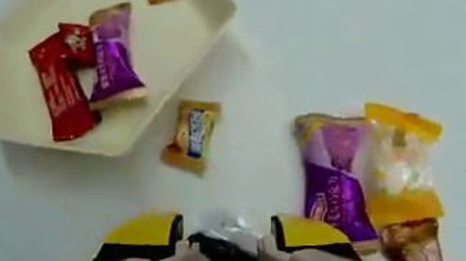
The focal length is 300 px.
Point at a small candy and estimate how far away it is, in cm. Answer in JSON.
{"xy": [196, 117], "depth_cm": 17.5}
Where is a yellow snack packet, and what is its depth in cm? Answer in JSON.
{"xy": [404, 136], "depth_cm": 14.6}
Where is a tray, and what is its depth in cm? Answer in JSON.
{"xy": [171, 35], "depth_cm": 21.1}
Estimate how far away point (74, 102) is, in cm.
17.5
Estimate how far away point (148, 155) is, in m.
0.174
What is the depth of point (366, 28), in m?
0.208
